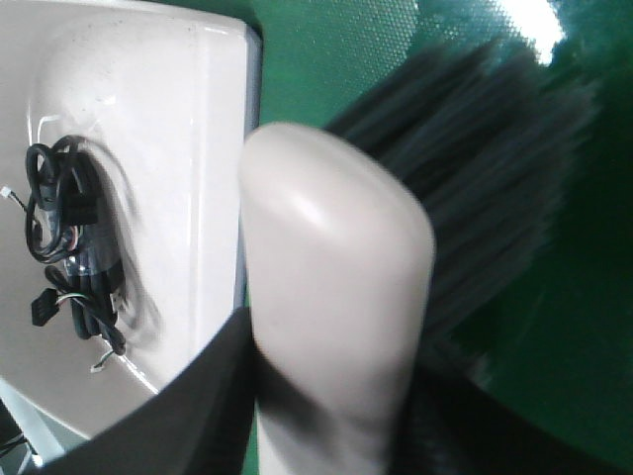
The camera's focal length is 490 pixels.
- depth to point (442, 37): 13.4 cm.
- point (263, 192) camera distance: 8.2 cm.
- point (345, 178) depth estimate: 7.5 cm.
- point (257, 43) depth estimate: 17.3 cm.
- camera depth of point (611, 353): 13.1 cm.
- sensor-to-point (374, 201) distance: 7.3 cm.
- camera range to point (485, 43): 12.9 cm.
